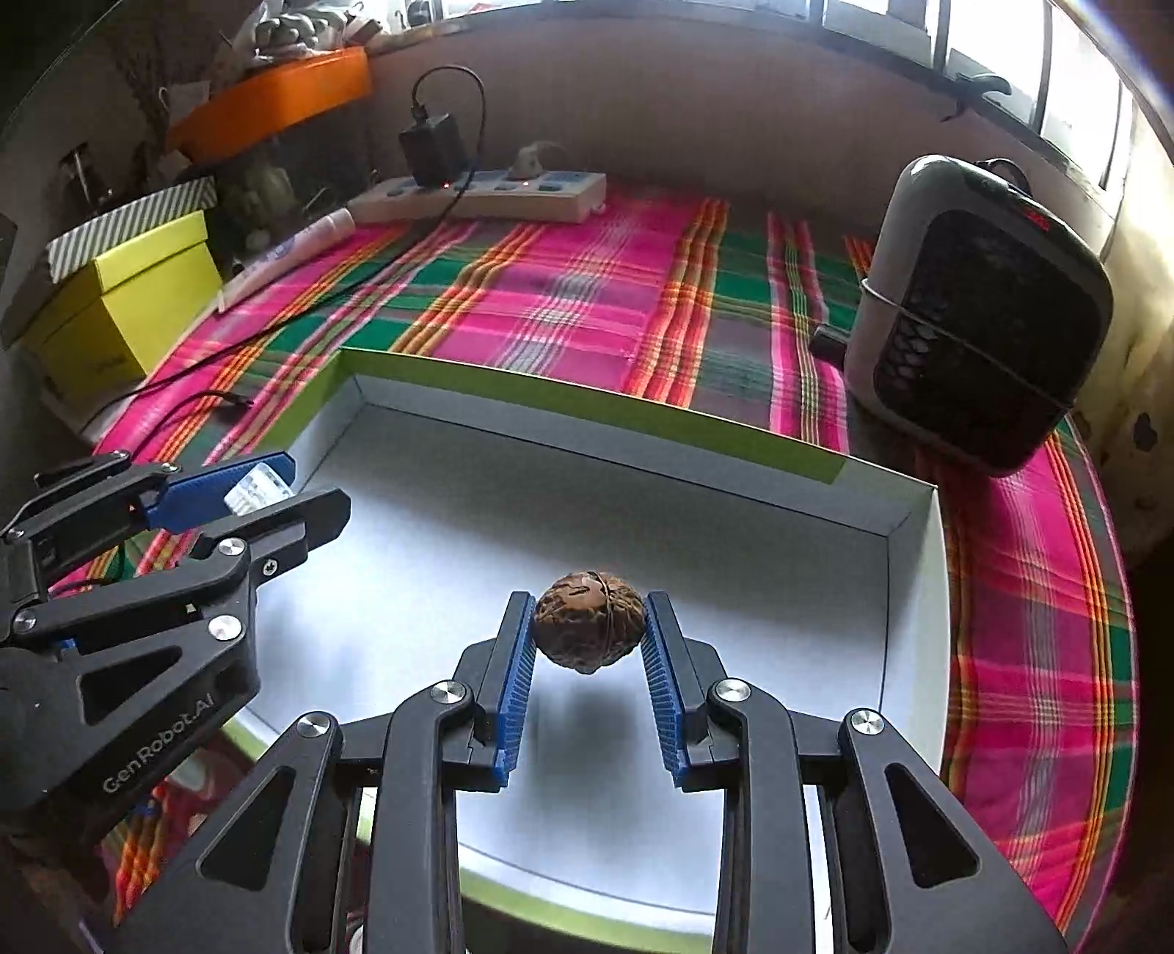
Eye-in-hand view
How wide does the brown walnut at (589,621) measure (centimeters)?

Looks like 2.7 centimeters.

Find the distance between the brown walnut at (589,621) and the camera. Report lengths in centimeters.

10.0 centimeters or so.

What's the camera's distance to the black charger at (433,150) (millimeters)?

The black charger at (433,150) sits about 295 millimeters away.

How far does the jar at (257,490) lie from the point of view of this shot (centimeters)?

I'd estimate 11.3 centimeters.

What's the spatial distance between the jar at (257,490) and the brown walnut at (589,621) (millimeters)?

roughly 107 millimeters

